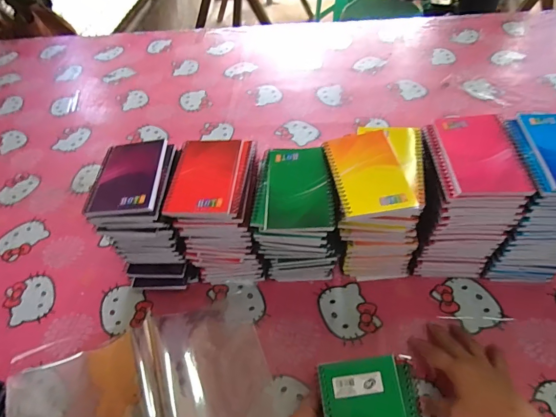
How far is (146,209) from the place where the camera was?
0.457 metres

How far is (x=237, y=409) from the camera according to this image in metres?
0.453

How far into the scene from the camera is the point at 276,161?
0.498 meters

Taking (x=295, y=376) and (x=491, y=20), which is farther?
(x=491, y=20)

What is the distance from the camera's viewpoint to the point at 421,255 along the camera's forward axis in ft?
1.667

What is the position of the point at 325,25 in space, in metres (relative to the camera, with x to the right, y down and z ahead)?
(0.133, -0.517, 1.069)

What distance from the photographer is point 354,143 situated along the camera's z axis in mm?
481

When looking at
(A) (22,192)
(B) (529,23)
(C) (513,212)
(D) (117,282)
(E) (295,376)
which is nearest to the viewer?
(C) (513,212)

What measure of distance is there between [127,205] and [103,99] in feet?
1.870

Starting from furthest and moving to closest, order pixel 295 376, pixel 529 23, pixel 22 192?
pixel 529 23
pixel 22 192
pixel 295 376

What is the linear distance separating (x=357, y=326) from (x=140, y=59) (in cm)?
92.1

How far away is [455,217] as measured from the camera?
0.438 metres

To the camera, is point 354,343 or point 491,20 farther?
point 491,20

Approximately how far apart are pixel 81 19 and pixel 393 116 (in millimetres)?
1549

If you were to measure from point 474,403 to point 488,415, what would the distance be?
0.053 ft

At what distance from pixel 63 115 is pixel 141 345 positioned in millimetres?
637

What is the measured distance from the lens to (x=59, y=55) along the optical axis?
107.7cm

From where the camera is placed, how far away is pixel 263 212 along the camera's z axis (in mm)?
454

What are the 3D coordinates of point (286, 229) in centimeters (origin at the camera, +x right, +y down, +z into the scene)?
(1.0, 2.5, 43.6)

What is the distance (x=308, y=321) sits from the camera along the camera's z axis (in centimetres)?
51.6

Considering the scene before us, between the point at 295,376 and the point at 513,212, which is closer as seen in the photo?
the point at 513,212

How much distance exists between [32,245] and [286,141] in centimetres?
49.6

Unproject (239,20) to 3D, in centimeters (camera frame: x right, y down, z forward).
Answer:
(-23.0, -111.7, 225.8)
